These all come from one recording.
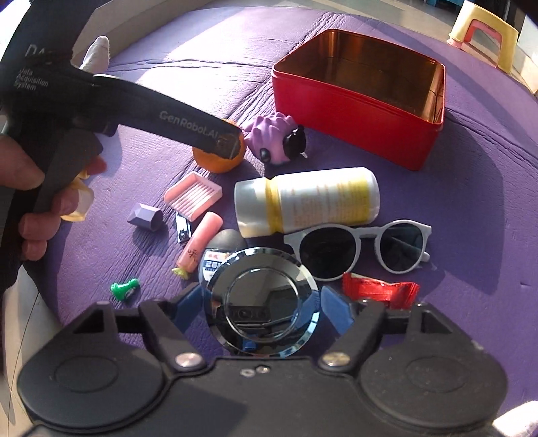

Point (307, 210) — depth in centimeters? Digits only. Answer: 17.8
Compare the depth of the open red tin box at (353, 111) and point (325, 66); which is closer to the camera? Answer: open red tin box at (353, 111)
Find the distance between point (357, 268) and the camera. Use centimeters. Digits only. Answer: 19.2
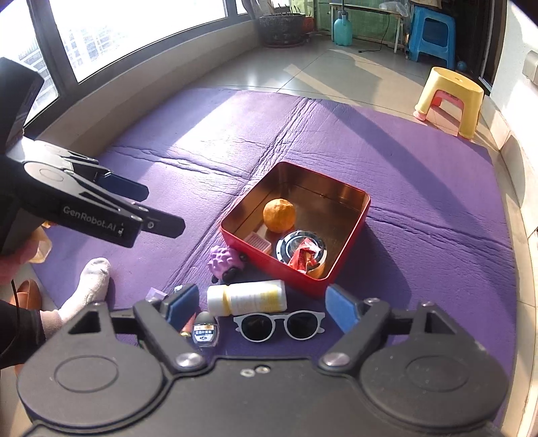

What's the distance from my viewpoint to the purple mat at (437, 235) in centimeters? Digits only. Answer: 39.0
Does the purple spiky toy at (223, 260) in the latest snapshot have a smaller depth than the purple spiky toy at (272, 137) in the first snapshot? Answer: nope
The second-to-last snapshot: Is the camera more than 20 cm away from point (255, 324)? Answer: nope
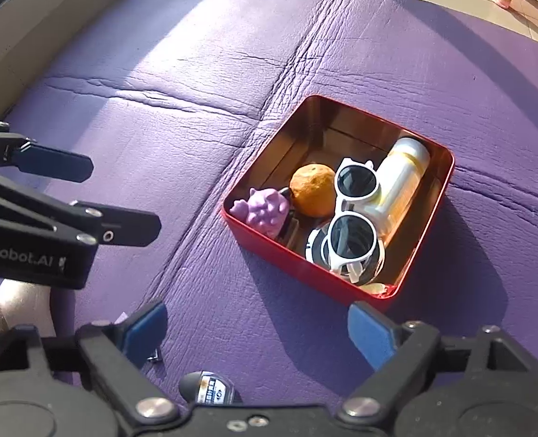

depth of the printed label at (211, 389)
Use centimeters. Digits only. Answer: 30.7
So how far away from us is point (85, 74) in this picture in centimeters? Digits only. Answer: 61.6
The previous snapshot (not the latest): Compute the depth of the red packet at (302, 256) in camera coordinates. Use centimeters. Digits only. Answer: 33.2
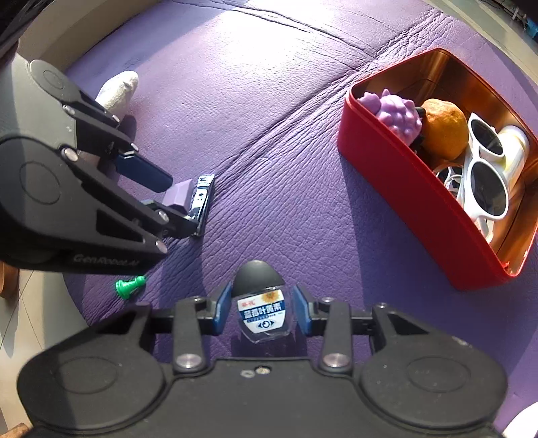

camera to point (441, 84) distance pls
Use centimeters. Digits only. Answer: 21.4
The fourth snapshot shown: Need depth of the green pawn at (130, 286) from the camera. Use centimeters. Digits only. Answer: 19.0
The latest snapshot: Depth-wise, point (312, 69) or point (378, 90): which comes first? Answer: point (378, 90)
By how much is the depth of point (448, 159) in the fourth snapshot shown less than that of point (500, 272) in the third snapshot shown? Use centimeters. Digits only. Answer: 16.6
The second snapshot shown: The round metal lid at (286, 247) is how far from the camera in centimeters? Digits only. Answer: 34.9
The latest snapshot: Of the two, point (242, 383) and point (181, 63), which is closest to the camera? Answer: point (242, 383)
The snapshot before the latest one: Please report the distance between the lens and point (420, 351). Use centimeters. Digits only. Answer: 7.7
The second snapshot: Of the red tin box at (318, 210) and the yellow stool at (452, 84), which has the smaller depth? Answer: red tin box
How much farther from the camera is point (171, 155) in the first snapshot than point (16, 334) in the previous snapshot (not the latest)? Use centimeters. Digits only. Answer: 20.7
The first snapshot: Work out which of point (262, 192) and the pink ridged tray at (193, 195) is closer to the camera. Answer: point (262, 192)
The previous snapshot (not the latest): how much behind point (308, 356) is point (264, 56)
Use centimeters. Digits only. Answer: 21.9
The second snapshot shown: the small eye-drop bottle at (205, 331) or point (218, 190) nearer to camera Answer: small eye-drop bottle at (205, 331)
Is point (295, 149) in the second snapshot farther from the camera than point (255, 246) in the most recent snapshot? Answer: yep
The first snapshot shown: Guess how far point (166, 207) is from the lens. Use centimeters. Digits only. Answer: 24.3
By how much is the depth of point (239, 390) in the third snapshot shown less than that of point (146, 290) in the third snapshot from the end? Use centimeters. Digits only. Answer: 6.8
